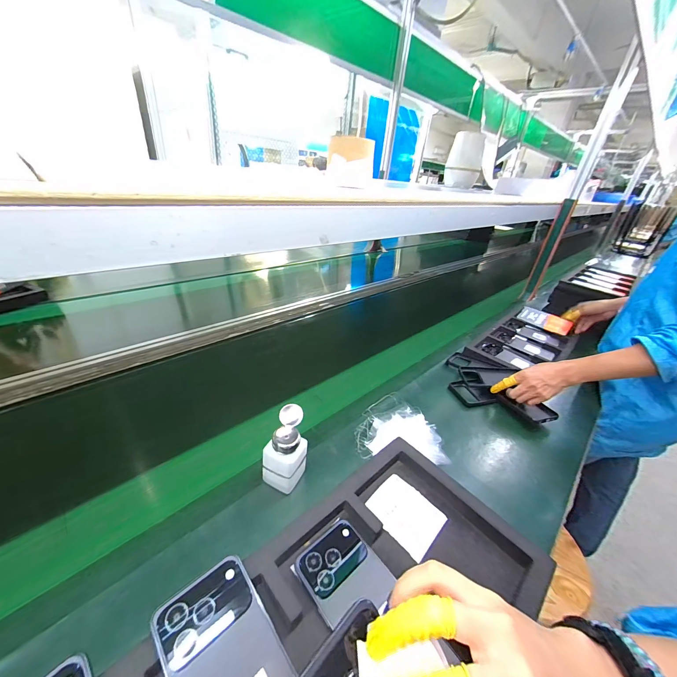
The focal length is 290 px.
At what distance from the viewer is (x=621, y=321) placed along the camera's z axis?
2.364 ft

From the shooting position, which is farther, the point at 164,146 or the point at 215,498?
the point at 164,146

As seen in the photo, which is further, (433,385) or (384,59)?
(384,59)

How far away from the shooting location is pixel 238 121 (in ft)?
6.49

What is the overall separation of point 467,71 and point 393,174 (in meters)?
0.77

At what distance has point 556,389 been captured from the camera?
2.029 feet

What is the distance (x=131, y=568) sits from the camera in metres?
0.35

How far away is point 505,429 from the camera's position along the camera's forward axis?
635 mm

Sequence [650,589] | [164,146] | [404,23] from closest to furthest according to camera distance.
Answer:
[650,589] < [404,23] < [164,146]

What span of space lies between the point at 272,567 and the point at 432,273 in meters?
1.55

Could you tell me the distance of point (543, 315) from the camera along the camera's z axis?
1046 millimetres

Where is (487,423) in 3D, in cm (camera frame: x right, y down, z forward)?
(32.6, 18.7, 63.9)

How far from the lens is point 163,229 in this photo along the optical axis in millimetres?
259

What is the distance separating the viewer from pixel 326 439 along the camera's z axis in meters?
0.55

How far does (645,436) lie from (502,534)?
24.93 inches

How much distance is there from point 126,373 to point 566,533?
1147mm

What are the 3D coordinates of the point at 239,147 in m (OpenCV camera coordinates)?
(-0.702, -1.359, 2.067)

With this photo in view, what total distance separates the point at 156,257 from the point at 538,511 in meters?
0.64

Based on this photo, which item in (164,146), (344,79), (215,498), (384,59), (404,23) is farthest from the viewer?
(164,146)

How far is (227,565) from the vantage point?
274 mm

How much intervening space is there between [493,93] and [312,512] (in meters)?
2.86

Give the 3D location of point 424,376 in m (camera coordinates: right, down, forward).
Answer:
(0.221, 0.096, 0.743)

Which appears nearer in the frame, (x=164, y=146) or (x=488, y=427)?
(x=488, y=427)
